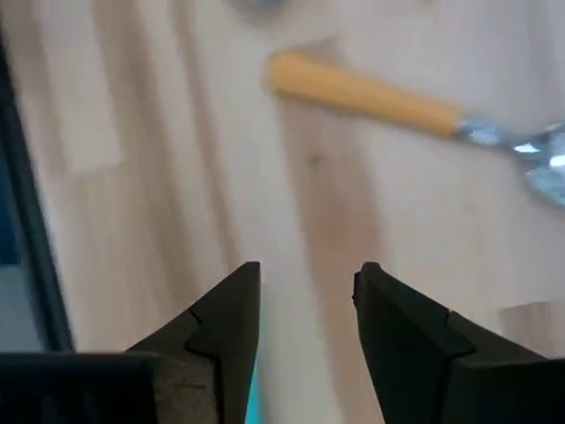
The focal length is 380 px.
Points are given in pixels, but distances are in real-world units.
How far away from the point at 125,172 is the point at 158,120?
0.113 feet

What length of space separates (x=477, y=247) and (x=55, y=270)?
233mm

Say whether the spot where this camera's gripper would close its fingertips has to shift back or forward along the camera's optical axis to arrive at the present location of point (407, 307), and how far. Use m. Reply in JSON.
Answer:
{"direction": "back", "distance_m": 0.034}

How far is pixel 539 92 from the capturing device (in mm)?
186

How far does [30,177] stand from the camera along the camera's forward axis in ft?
0.701

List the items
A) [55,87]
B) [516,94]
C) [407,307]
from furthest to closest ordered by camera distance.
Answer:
[55,87] → [516,94] → [407,307]

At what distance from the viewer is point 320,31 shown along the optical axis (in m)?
0.194

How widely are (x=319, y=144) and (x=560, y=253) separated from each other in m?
0.131

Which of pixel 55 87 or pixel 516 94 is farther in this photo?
pixel 55 87

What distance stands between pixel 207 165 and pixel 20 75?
0.122 m

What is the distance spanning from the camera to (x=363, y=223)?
7.80 inches

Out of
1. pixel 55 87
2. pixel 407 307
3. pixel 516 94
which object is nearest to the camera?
pixel 407 307

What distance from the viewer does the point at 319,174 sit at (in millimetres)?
199

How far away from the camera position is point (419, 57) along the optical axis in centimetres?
19.0

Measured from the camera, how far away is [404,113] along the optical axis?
18.8 cm

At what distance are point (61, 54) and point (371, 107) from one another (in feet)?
0.567

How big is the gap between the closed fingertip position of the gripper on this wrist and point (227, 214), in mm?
104

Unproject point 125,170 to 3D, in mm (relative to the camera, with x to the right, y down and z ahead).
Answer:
(-88, -23, 209)

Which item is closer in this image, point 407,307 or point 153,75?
point 407,307

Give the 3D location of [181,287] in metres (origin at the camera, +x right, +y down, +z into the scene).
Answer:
(-0.056, 0.043, 0.211)

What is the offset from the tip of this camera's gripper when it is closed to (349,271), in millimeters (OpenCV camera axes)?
(28, 12, 91)

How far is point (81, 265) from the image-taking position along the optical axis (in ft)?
0.709

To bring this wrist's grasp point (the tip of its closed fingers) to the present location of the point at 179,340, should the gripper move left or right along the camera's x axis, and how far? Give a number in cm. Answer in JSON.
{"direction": "left", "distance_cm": 2.4}

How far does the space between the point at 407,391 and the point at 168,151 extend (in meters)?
0.173

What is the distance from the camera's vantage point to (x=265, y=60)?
198 mm

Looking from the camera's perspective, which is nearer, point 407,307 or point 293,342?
point 407,307

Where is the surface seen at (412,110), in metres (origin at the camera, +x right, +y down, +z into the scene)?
(0.063, -0.049, 0.187)
